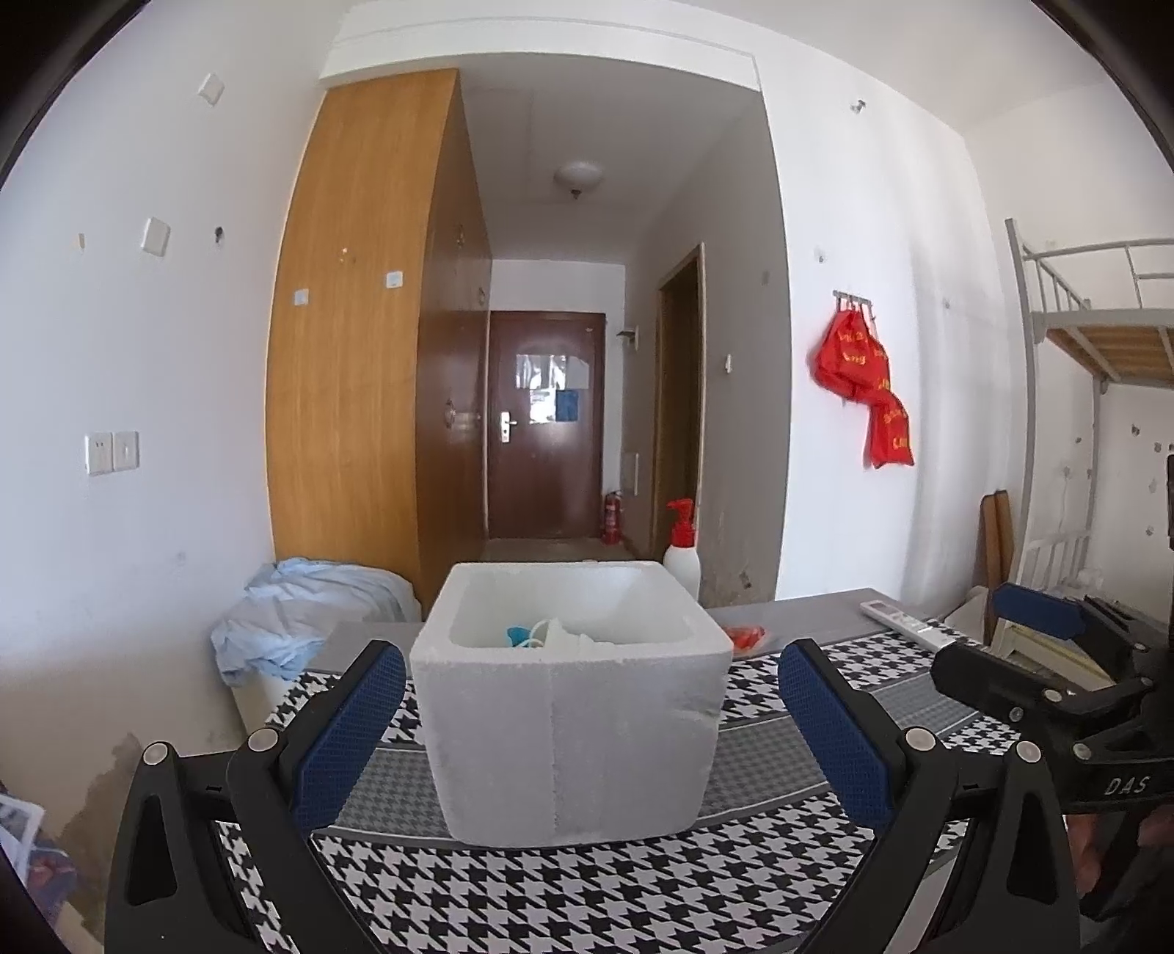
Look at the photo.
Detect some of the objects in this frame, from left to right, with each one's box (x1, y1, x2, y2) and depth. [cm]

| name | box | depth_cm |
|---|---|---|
| light blue cloth | [211, 558, 421, 686] | 106.4 |
| wooden wardrobe | [266, 70, 491, 608] | 131.5 |
| white styrofoam box | [410, 562, 732, 848] | 22.7 |
| brown door | [486, 312, 605, 539] | 388.2 |
| white ceiling lamp | [553, 160, 603, 200] | 209.0 |
| red fire extinguisher | [601, 491, 621, 545] | 392.5 |
| brown door | [650, 251, 704, 559] | 278.1 |
| white bottle red pump | [663, 499, 701, 600] | 49.0 |
| red plastic wrapper | [722, 626, 766, 655] | 53.4 |
| red drawstring bag | [813, 307, 914, 467] | 130.0 |
| white remote control | [861, 600, 958, 653] | 49.6 |

